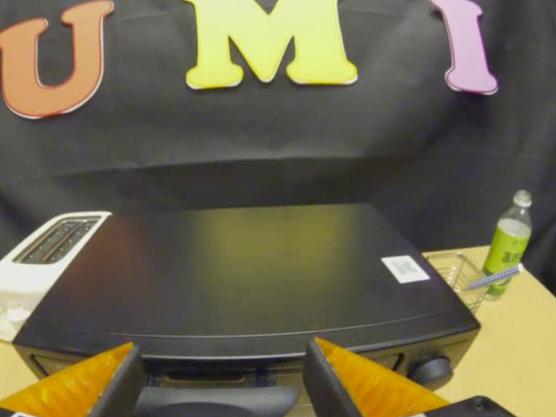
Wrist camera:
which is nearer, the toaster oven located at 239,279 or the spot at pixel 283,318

The spot at pixel 283,318

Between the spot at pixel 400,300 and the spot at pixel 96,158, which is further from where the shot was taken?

The spot at pixel 96,158

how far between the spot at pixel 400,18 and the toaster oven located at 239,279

About 699 millimetres

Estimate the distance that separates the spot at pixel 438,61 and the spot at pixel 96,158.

About 770 millimetres

